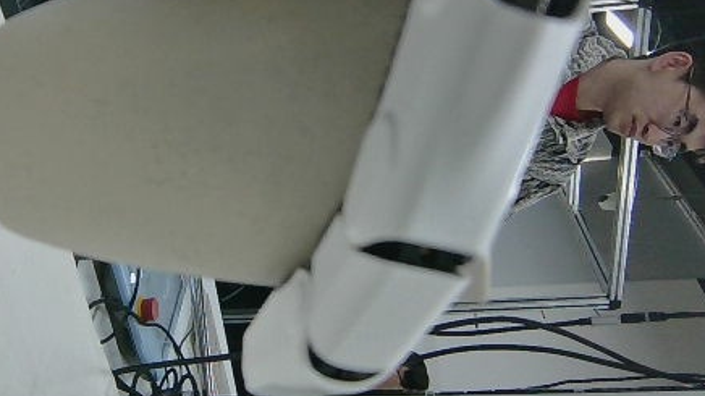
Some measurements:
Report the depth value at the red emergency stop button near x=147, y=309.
about 91.4 cm
